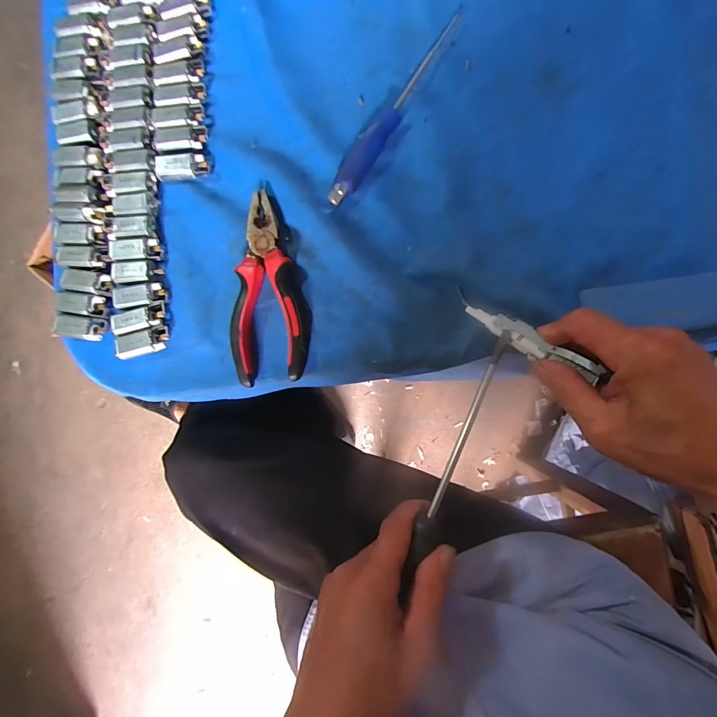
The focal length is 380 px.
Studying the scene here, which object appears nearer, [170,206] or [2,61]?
[170,206]

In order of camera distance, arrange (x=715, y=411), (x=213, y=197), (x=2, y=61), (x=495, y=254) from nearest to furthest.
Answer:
(x=715, y=411) < (x=495, y=254) < (x=213, y=197) < (x=2, y=61)

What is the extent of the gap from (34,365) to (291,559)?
1087 millimetres

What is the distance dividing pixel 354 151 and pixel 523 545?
370 millimetres

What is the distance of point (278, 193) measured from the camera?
329 millimetres

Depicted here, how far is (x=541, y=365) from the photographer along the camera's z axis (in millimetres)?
276

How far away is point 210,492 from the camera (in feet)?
1.11

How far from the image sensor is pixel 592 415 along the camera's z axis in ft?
0.80

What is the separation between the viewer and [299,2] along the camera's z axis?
0.35 meters

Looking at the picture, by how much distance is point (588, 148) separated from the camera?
1.017 ft

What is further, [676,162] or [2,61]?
[2,61]

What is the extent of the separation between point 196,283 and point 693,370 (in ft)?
1.17

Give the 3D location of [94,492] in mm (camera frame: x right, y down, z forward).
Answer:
(-704, 357, 1023)

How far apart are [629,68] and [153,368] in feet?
1.53

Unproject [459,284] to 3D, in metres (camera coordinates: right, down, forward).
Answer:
(0.080, -0.059, 0.305)

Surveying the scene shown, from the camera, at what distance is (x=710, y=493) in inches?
8.32

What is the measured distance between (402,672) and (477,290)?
0.26m

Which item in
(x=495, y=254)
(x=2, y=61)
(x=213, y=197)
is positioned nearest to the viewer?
(x=495, y=254)

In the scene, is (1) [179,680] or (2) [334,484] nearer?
(2) [334,484]

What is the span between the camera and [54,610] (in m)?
1.02

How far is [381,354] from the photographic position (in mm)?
313

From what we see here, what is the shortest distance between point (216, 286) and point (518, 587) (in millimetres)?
358

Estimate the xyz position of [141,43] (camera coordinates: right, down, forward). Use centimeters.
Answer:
(-19.8, -28.7, 34.9)
